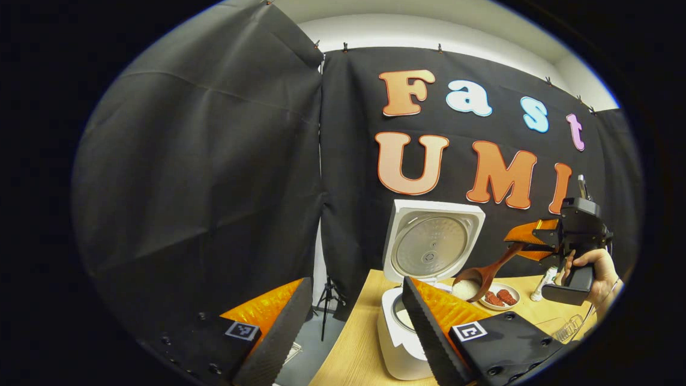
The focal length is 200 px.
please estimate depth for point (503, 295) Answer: 45.3 centimetres.
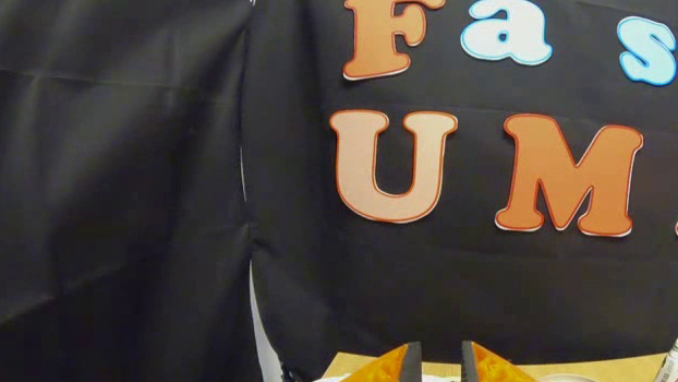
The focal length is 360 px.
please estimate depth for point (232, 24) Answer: 94.2 centimetres.
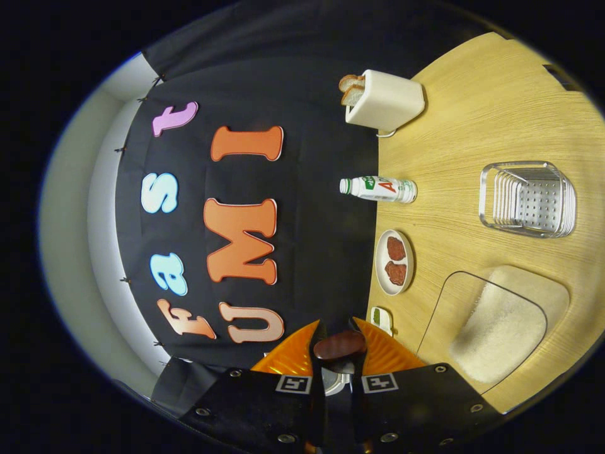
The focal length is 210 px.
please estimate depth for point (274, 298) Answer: 87.0 centimetres.
